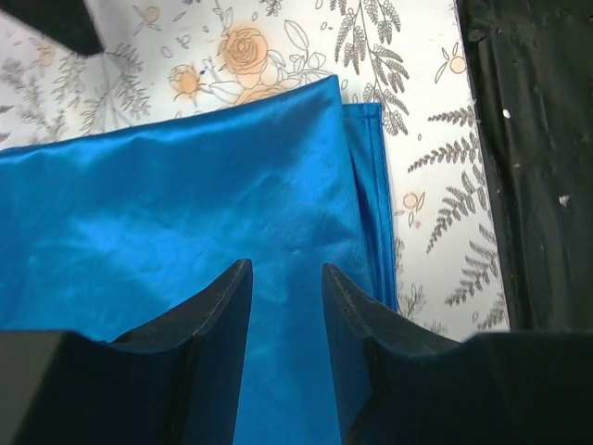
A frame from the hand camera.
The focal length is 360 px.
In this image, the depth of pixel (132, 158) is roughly 205 millimetres.
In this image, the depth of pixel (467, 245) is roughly 185 millimetres.
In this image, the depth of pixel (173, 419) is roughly 62 millimetres.
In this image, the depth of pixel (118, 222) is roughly 213 millimetres.
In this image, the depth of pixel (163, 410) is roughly 57 millimetres.
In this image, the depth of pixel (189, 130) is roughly 196 millimetres.
